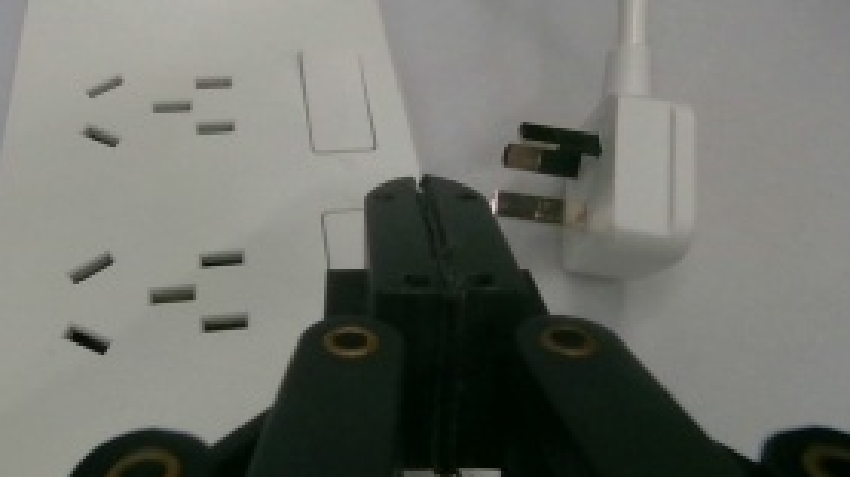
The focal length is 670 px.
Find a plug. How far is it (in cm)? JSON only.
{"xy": [625, 209], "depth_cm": 12.9}
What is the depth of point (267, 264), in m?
0.124
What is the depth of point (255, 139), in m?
0.140
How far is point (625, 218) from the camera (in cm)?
12.9
